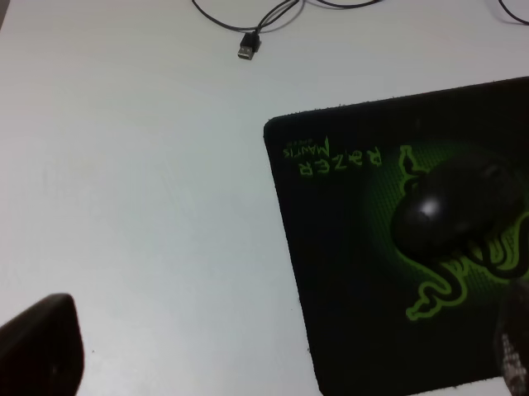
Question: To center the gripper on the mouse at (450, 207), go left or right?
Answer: right

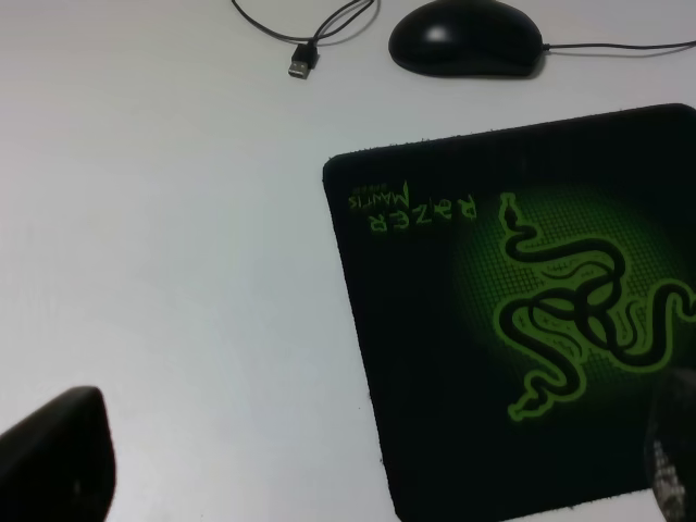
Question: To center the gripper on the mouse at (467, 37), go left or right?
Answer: right

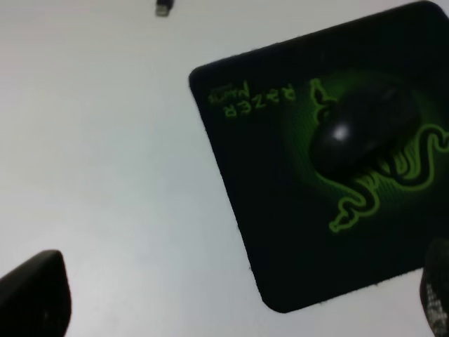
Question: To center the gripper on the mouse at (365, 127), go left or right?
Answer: right

